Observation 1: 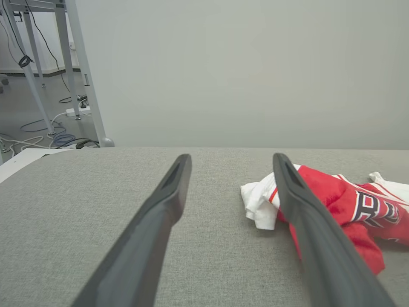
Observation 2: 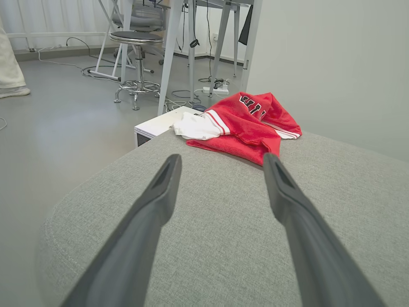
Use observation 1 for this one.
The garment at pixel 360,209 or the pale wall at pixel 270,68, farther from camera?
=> pale wall
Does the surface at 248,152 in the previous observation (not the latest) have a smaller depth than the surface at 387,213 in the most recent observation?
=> Nope.
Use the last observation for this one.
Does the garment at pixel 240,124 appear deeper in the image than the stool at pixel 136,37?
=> Nope.
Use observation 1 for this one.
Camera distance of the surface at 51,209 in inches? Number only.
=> 12.1
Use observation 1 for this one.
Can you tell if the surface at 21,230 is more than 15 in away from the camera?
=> Nope.
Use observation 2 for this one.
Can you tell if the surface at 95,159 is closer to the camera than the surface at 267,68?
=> Nope.
